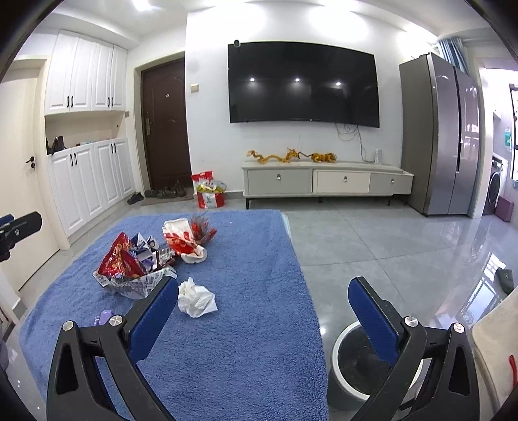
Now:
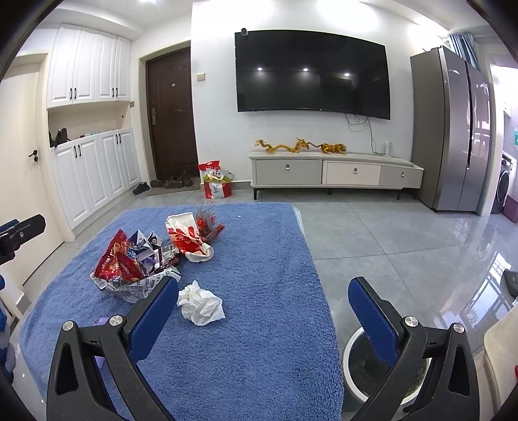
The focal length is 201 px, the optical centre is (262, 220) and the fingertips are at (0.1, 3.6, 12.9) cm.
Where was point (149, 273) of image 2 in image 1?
[148, 272]
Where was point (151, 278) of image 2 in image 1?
[150, 275]
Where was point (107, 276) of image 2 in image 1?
[110, 273]
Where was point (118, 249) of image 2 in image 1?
[120, 249]
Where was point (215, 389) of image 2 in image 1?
[208, 373]
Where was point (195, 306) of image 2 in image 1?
[190, 300]
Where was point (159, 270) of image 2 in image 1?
[157, 269]
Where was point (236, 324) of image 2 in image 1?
[228, 315]
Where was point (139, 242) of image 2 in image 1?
[139, 244]
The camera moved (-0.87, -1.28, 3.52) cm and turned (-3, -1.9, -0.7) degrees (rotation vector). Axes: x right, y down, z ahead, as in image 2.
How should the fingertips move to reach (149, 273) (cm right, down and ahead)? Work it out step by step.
Match in image 1: (148, 272)
Lens distortion: large, but it mostly cancels out here
Corrected for the turn = (148, 272) rotated by (3, 1.9, 0.7) degrees = (157, 259)
Disparity in y = 259 - 273 = -14 px
Pixels from centre = 259 - 220 = 39 px
Depth = (focal length * move down - pixels from centre * move ahead) / disparity = (201 * (-1.28) - 39 * 3.52) / (-14) = (-257.28 - 137.28) / (-14) = -394.56 / (-14) = 28.2 cm
Right of the camera ≈ -18.7 cm
Down from the camera ≈ 8.7 cm
From the fingertips = (right, down, depth) - fingertips = (-18.7, 8.7, 28.2) - (0.1, 3.6, 12.9) = (-18.8, 5.1, 15.3) cm
Is that point where the fingertips would close? no
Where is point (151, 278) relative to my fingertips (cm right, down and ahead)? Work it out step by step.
Match in image 1: (150, 275)
Lens distortion: large, but it mostly cancels out here
Corrected for the turn = (150, 275) rotated by (3, 1.9, 0.7) degrees = (159, 262)
Disparity in y = 262 - 278 = -16 px
Pixels from centre = 262 - 220 = 42 px
Depth = (focal length * move down - pixels from centre * move ahead) / disparity = (201 * (-1.28) - 42 * 3.52) / (-16) = (-257.28 - 147.84) / (-16) = -405.12 / (-16) = 25.3 cm
Right of the camera ≈ -16.3 cm
Down from the camera ≈ 8.4 cm
From the fingertips = (right, down, depth) - fingertips = (-16.3, 8.4, 25.3) - (0.1, 3.6, 12.9) = (-16.4, 4.8, 12.4) cm
Is that point where the fingertips would close? no
